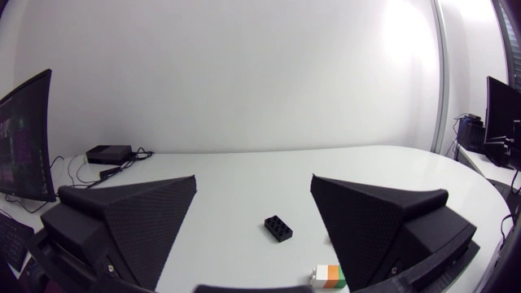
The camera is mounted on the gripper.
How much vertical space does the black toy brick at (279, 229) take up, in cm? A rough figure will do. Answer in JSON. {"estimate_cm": 2}
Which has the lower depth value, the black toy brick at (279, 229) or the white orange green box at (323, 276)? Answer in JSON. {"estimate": "white orange green box"}
